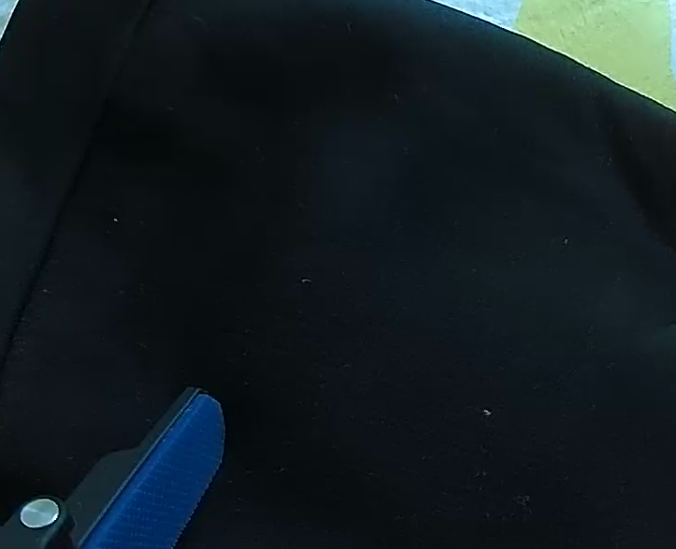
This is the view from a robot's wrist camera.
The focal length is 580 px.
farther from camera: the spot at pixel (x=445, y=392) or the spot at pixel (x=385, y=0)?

spot at pixel (x=385, y=0)

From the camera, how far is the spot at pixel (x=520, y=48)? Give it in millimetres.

164

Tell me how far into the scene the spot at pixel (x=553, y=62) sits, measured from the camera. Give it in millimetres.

168

